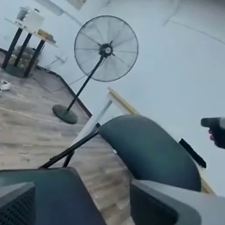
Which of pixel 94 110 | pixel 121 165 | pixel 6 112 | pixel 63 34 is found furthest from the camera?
pixel 63 34

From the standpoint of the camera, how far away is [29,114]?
127.5cm

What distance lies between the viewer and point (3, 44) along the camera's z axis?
207.9 centimetres

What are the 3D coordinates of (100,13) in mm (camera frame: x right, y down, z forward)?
(-192, -2584, 2975)

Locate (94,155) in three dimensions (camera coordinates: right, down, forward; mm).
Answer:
(-206, 535, 1533)

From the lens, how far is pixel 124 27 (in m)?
1.457

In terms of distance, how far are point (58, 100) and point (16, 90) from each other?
2.566 ft

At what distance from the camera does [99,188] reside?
3.676 ft

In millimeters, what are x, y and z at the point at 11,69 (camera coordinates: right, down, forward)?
(-1746, -825, 1828)

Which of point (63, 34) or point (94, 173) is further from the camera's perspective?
point (63, 34)

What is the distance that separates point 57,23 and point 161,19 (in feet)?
7.415

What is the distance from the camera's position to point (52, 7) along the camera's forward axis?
2320 millimetres

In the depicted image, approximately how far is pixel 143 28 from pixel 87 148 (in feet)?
7.500

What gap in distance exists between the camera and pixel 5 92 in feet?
4.117

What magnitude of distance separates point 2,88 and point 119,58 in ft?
5.017

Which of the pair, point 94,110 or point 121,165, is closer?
point 121,165

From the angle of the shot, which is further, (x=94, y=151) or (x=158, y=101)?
(x=158, y=101)

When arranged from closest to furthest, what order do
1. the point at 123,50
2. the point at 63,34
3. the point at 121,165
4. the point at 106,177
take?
the point at 106,177 → the point at 123,50 → the point at 121,165 → the point at 63,34

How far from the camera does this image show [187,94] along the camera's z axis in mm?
1687

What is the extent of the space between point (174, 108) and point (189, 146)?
73.9 cm

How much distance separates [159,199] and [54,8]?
359.2 centimetres

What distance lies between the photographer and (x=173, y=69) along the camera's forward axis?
1.839m

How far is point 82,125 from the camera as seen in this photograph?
1.963 m
